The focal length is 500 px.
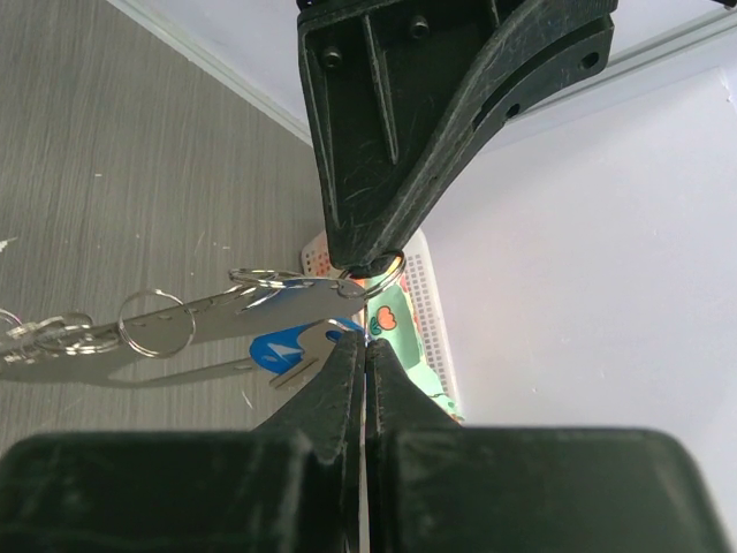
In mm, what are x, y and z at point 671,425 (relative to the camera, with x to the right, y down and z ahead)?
(404, 198, 648)

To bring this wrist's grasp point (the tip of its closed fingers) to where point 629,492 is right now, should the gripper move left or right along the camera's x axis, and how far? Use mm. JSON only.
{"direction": "right", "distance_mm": 18}

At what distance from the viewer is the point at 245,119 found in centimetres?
71.5

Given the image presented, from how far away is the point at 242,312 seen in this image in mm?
165

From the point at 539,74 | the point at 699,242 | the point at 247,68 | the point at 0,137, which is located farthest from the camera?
the point at 247,68

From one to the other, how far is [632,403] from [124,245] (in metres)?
0.670

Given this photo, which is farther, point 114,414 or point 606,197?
point 606,197

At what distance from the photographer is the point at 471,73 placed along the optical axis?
14.6 centimetres

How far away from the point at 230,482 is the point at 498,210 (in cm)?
88.7

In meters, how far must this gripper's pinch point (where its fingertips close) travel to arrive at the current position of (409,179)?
0.051

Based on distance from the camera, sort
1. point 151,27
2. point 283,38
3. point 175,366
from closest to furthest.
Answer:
point 175,366 < point 151,27 < point 283,38

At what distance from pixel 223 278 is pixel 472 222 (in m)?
0.479

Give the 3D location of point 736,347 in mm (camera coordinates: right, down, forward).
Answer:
(476, 92, 629)

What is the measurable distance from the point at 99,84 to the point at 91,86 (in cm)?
1.0

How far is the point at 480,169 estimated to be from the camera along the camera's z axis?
3.013 feet

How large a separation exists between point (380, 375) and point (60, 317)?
0.408m

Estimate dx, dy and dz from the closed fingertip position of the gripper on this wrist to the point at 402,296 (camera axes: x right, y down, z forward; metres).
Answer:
(0.045, 0.006, 0.490)

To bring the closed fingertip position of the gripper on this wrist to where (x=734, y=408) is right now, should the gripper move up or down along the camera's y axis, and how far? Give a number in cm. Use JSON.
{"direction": "down", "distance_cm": 14.7}

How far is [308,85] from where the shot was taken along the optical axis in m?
0.161

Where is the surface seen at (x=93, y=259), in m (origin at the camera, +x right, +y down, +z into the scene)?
(-0.260, -0.016, 0.474)

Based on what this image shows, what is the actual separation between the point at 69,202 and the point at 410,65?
1.392 feet

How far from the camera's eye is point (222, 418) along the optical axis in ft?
1.805

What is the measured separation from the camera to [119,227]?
1.654 ft

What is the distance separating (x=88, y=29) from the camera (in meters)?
0.533

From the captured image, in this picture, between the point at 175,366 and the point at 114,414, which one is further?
the point at 175,366

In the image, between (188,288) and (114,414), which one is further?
(188,288)

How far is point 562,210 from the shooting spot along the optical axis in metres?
0.810
